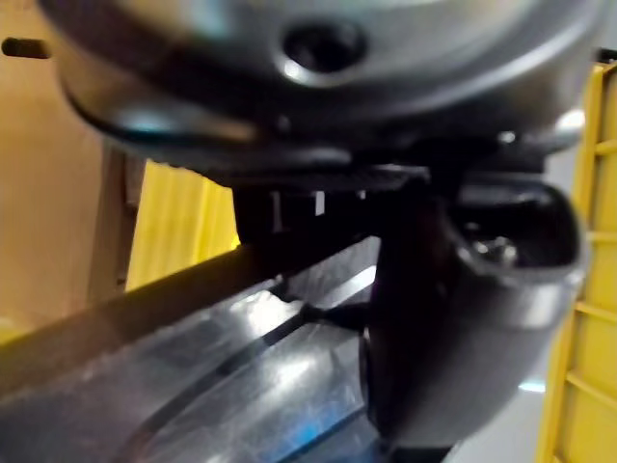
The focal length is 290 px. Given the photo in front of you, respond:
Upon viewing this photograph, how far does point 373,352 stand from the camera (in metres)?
0.067

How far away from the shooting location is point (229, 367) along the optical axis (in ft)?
0.236

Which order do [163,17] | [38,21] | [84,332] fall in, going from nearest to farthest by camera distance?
1. [163,17]
2. [84,332]
3. [38,21]

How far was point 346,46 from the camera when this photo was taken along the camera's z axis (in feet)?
0.132

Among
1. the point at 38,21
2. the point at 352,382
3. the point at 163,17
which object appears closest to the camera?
the point at 163,17

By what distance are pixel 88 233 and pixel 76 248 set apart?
3.0 centimetres

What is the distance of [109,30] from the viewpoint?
0.040 meters

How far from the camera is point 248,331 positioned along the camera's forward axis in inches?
2.81

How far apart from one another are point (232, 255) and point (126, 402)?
40 mm

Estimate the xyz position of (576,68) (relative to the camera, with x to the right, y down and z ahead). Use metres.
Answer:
(0.035, -0.025, 0.040)

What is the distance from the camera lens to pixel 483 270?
0.132 ft

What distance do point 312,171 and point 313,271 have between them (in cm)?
3.0

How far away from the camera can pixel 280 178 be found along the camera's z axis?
2.31 inches

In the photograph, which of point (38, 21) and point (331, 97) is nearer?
point (331, 97)

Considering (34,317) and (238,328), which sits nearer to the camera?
(238,328)

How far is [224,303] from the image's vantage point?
2.63 inches

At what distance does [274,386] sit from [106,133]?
0.227 ft

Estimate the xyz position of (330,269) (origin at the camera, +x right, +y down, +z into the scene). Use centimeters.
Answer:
(0.2, 0.6, 7.8)

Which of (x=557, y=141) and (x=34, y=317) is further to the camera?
(x=34, y=317)

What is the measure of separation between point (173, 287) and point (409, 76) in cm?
6.7

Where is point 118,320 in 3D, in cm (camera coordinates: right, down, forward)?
(-4.6, 1.6, 6.4)

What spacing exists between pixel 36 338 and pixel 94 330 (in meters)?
0.012

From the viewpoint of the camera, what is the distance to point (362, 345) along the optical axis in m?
0.073
